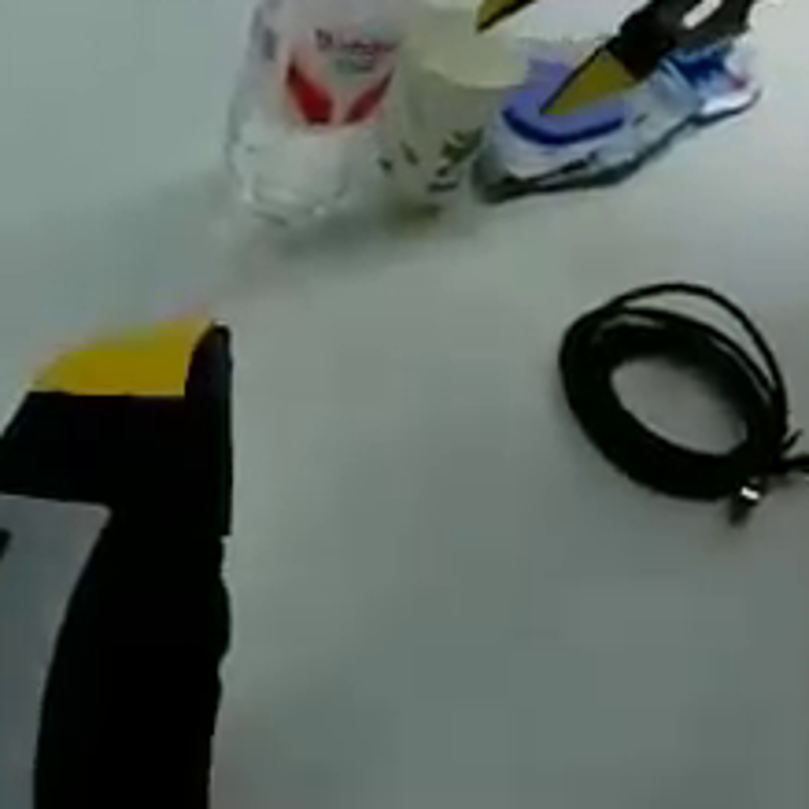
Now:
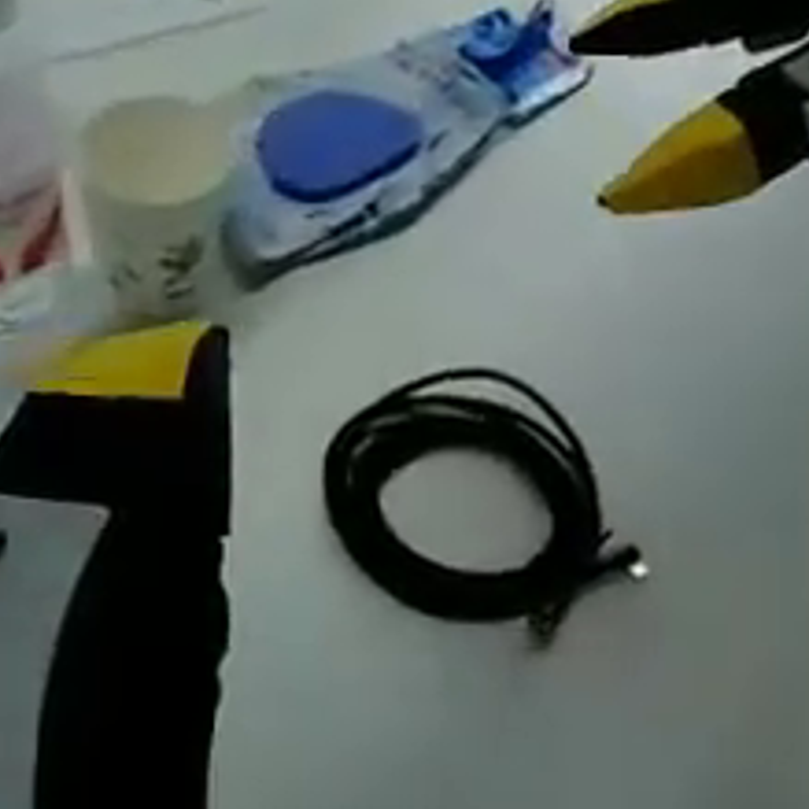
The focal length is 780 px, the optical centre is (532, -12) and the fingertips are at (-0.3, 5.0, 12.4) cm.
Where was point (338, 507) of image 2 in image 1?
[573, 387]
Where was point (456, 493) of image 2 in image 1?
[672, 387]
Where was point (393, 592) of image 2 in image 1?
[617, 464]
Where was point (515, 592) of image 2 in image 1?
[720, 476]
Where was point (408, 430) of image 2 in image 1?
[633, 331]
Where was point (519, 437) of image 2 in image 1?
[719, 353]
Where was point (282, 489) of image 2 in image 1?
[518, 368]
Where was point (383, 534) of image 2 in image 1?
[617, 410]
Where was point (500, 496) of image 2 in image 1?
[707, 396]
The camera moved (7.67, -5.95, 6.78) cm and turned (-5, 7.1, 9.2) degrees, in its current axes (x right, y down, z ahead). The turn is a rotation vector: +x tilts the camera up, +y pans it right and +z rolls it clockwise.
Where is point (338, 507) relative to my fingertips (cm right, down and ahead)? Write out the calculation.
Same point in image 1: (573, 387)
Lens distortion: too large to triangulate
Depth by eye: about 23.5 cm
Right of the camera: about -7.2 cm
Down from the camera: about 19.2 cm
From the fingertips = (right, down, depth) - fingertips = (-7.2, 19.2, 23.5) - (-0.3, 5.0, 12.4) = (-6.9, 14.2, 11.1) cm
Between the fingers? no
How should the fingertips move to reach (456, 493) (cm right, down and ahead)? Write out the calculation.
Same point in image 1: (672, 387)
Lens distortion: too large to triangulate
Depth by eye: about 26.4 cm
Right of the camera: about -3.0 cm
Down from the camera: about 20.2 cm
From the fingertips = (right, down, depth) - fingertips = (-3.0, 20.2, 26.4) - (-0.3, 5.0, 12.4) = (-2.7, 15.2, 14.0) cm
Between the fingers? no
